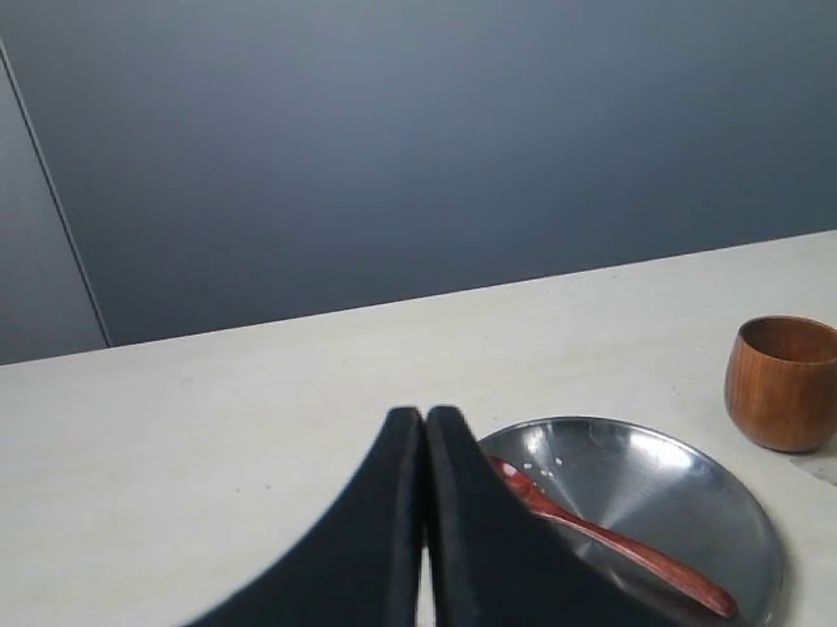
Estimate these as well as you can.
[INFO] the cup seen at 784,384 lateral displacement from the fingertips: right 23.6 cm
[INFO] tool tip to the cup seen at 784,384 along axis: 27.1 cm
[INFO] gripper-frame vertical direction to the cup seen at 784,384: down
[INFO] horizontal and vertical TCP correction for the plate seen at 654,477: right 15.8 cm / down 20.2 cm
